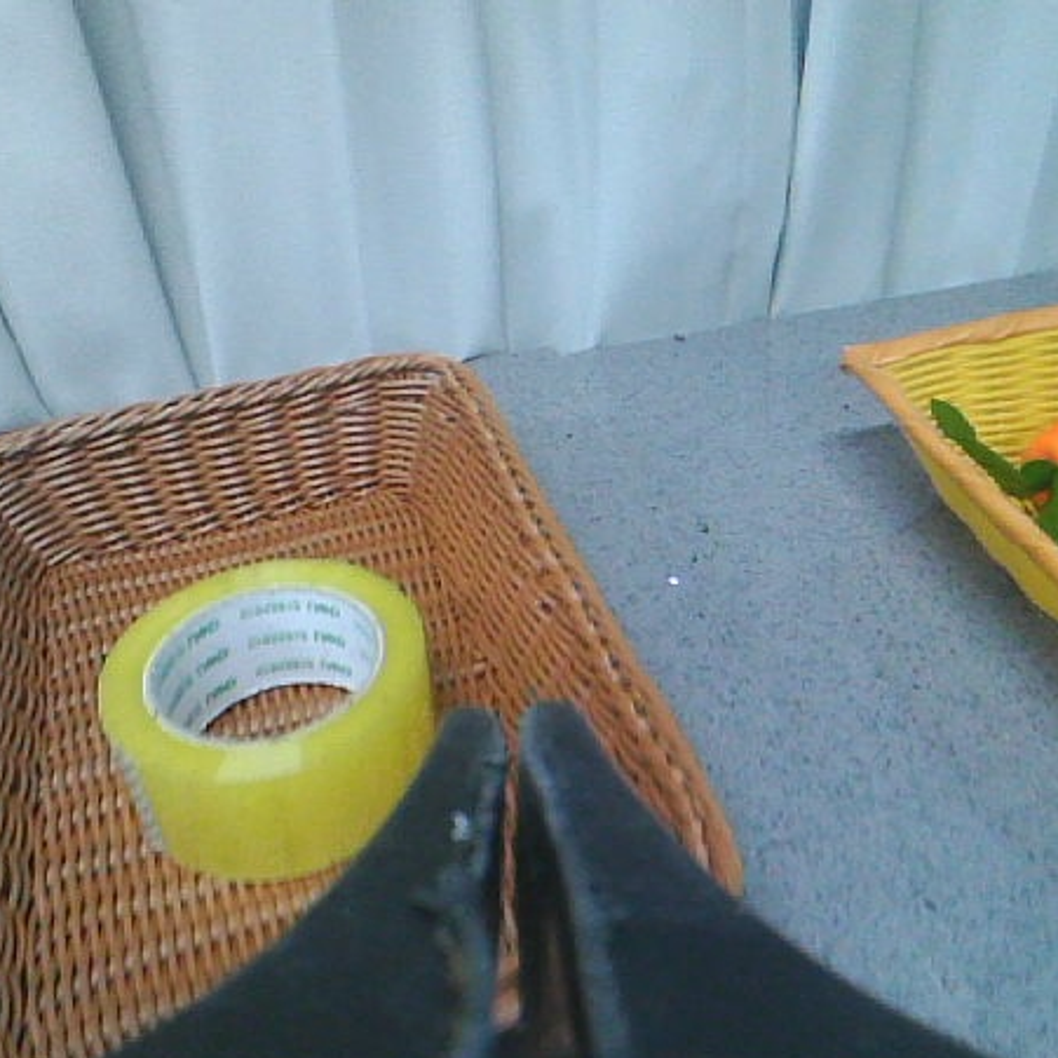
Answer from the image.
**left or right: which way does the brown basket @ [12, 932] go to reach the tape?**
right

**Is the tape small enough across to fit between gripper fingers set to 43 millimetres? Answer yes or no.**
No.

